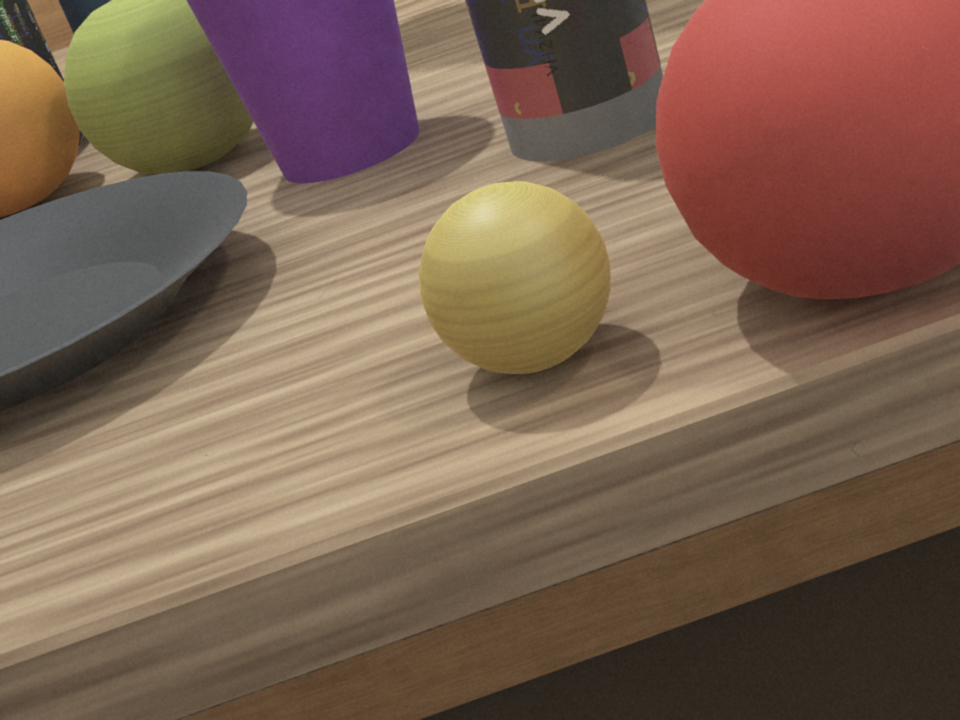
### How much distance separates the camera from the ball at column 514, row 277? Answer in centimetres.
25.6 cm.

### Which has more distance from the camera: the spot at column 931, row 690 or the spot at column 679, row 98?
The spot at column 931, row 690.

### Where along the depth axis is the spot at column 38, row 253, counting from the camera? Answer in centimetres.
45.1 cm.

